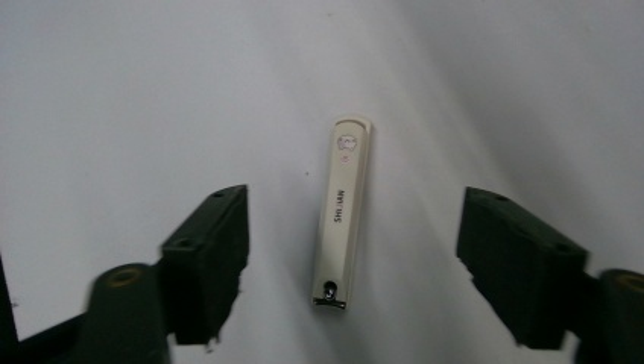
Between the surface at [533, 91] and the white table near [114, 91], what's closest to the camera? surface at [533, 91]
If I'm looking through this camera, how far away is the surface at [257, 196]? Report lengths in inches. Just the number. 5.2
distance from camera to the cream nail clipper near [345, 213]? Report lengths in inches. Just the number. 4.4
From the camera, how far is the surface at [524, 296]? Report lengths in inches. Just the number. 2.7
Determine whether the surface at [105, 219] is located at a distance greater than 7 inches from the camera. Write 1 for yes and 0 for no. 0
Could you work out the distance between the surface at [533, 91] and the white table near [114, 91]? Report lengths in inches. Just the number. 7.0
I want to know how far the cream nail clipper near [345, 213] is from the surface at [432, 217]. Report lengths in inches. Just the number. 1.3
